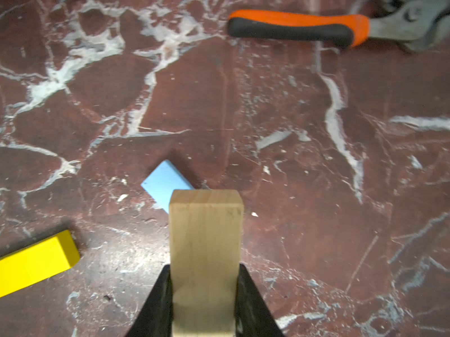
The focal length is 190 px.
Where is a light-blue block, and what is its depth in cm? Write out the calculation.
Pixel: (166, 180)
Edge pixels: (153, 198), (180, 173)
Span in pixels = √((180 - 153)² + (198 - 173)²) = 37 px
Physical span ≈ 3.1 cm
Depth = focal length × physical span / span in pixels = 190 × 3.1 / 37 = 15.9 cm
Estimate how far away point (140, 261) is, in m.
0.180
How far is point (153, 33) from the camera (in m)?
0.163
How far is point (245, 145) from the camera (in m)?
0.172
